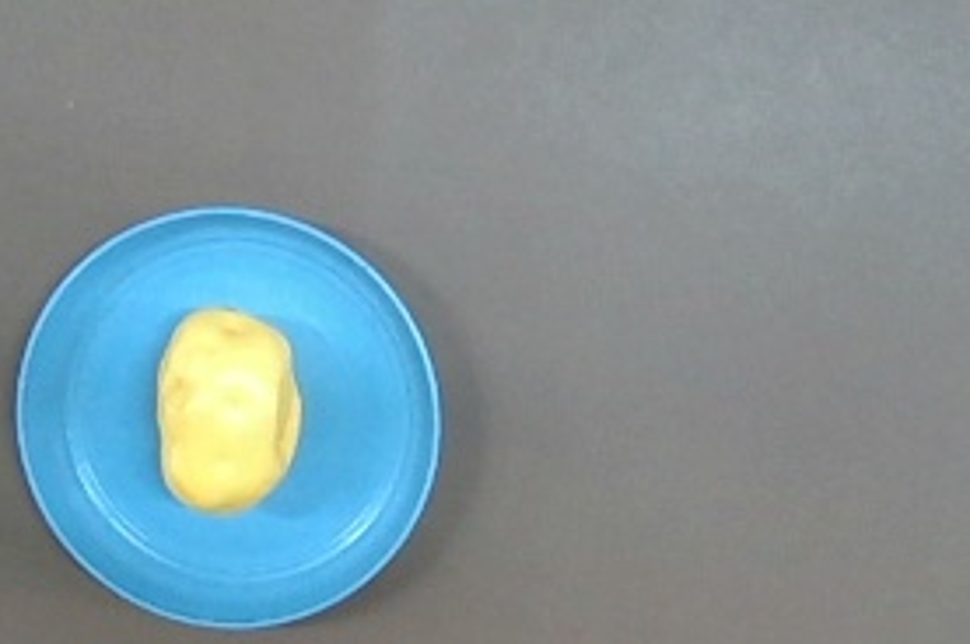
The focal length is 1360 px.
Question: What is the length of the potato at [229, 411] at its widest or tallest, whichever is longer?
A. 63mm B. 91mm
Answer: B.

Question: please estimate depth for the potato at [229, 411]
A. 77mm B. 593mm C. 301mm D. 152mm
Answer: B.

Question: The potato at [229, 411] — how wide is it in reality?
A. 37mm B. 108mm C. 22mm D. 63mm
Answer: D.

